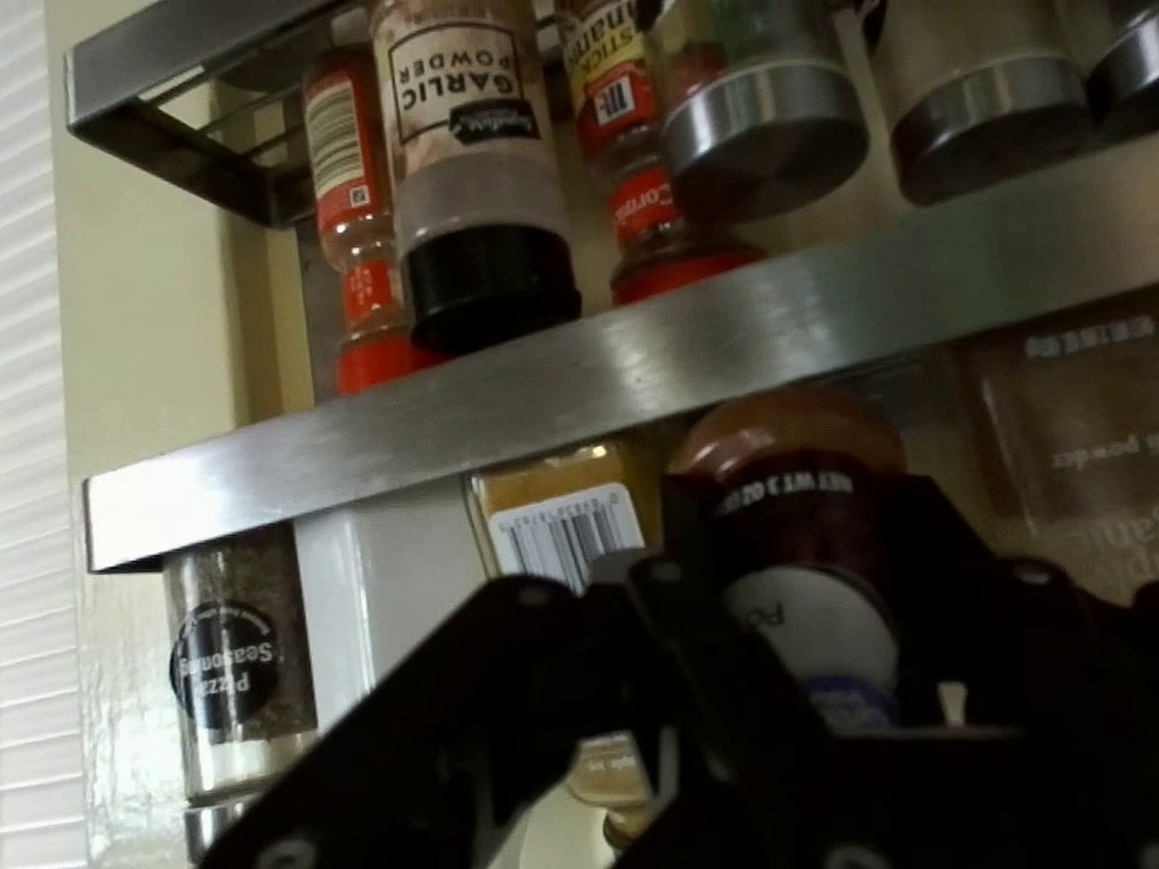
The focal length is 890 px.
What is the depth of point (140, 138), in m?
0.27
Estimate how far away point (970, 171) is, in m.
0.21
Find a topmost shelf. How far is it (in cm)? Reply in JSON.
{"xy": [599, 374], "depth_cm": 17.8}
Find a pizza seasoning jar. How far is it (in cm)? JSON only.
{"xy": [242, 664], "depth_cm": 22.4}
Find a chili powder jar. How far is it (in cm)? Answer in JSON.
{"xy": [1105, 459], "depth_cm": 15.6}
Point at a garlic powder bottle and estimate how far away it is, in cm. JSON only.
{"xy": [476, 158], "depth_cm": 21.1}
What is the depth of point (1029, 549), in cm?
15.9
